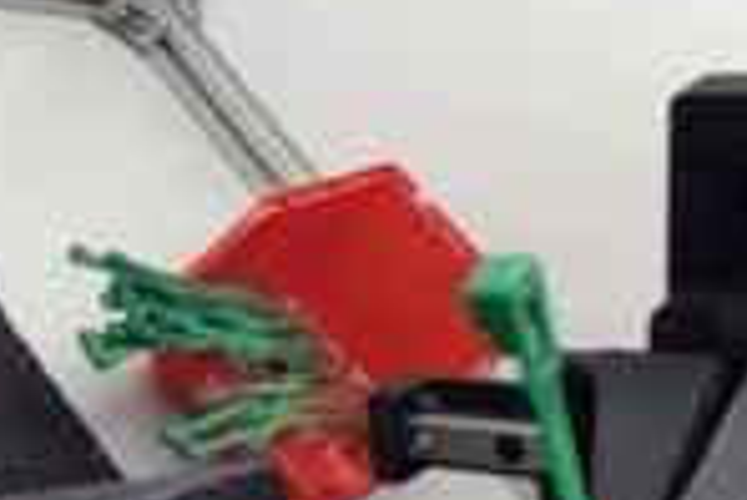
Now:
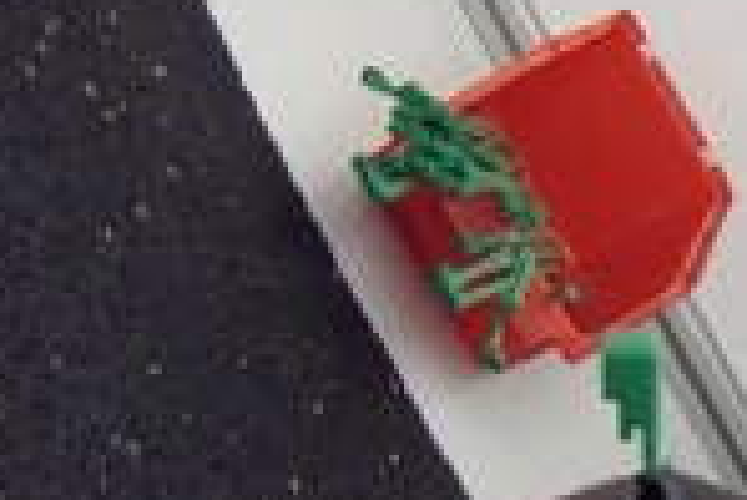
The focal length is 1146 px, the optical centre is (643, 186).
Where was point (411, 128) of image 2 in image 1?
[124, 296]
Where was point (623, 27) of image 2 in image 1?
[388, 178]
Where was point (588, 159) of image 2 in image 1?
[392, 316]
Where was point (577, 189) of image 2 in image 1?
[391, 348]
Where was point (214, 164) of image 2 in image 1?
out of view
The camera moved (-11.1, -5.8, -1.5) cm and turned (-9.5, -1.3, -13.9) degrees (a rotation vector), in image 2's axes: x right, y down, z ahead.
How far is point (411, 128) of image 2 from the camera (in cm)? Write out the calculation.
Same point in image 1: (124, 296)
Lens distortion: too large to triangulate
Estimated depth ≈ 47.6 cm
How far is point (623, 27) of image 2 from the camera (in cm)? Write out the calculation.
Same point in image 1: (388, 178)
Lens distortion: small
Corrected for the turn = (388, 178) rotated by (9.5, 1.3, 13.9) degrees = (443, -71)
Parallax in x = 443 − 623 = -180 px
Pixels from centre = 443 − 643 = -200 px
Depth = (focal length × move right − pixels from centre × move ahead) / parallax = (1146 × (-11.1) − (-200) × (-1.5)) / (-180) = (-12720.6 − 300) / (-180) = -13020.6 / (-180) = 72.3 cm
